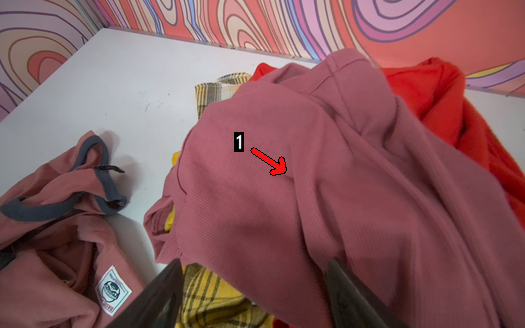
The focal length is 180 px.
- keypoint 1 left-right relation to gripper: Right.
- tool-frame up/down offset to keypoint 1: Up by 0.02 meters.
